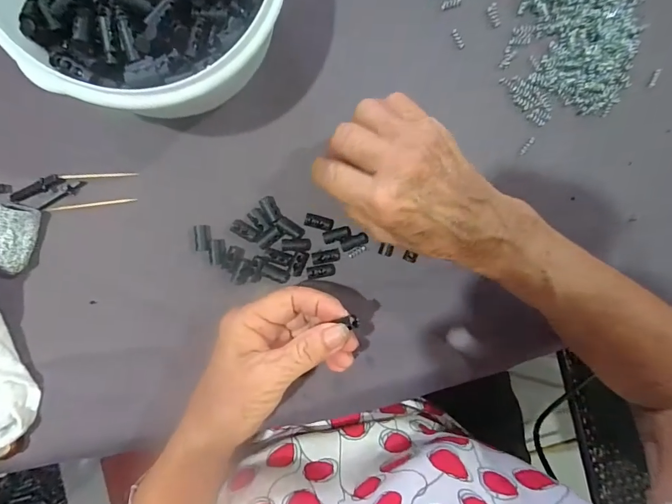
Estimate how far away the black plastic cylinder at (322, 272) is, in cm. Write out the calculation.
Edge pixels: (307, 275), (335, 268)
True size ≈ 2.2 cm
Size in the image = sqrt((335 - 307)^2 + (275 - 268)^2) = 29 px
Focal length ≈ 400 px
Distance = focal length * true size / size in the image = 400 * 2.2 / 29 = 30.3 cm
